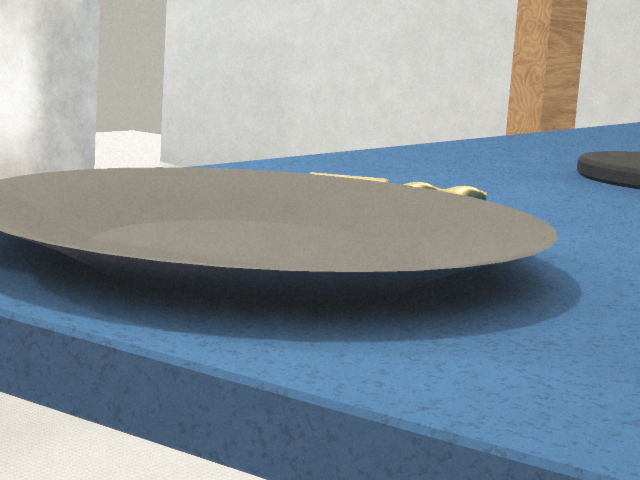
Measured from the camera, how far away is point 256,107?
16.643 ft

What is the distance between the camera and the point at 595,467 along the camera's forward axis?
32.1 cm

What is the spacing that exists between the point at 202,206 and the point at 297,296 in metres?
0.168

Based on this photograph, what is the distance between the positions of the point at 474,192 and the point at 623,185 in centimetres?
18.0

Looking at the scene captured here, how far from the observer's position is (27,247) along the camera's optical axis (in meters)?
0.545

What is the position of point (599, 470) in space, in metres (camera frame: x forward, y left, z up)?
(0.319, -0.070, -0.058)

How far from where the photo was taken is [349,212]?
2.075ft

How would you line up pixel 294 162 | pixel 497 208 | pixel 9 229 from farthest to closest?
pixel 294 162 > pixel 497 208 > pixel 9 229

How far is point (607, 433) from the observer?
348 millimetres

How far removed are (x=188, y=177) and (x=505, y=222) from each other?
0.172 meters

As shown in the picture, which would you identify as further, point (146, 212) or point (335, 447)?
point (146, 212)

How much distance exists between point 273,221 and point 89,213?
0.303ft

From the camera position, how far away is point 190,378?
390 millimetres

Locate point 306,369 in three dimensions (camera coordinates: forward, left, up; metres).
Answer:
(0.391, 0.004, -0.040)

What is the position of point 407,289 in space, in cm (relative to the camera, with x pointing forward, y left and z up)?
(50.7, -3.5, -2.0)

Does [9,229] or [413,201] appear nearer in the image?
[9,229]

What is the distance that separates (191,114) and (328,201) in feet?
16.022

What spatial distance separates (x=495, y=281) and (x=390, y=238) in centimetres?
7.4

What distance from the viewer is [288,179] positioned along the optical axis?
665 mm

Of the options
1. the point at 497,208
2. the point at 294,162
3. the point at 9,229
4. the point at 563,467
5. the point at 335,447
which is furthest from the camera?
the point at 294,162

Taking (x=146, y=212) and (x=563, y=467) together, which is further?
(x=146, y=212)

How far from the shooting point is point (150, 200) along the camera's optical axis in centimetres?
62.4

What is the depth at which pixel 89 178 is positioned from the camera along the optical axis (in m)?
0.624
